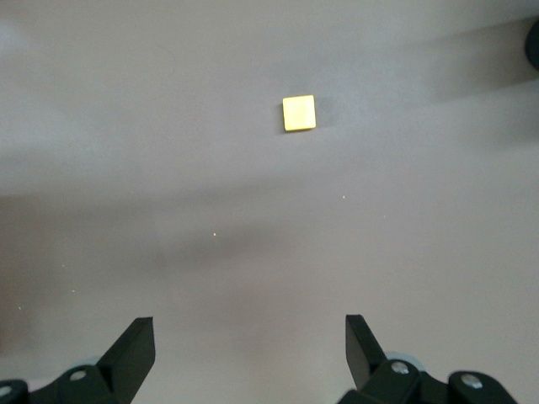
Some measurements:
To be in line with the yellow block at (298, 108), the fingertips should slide 58 millimetres right.
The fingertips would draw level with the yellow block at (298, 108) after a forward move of 383 millimetres.
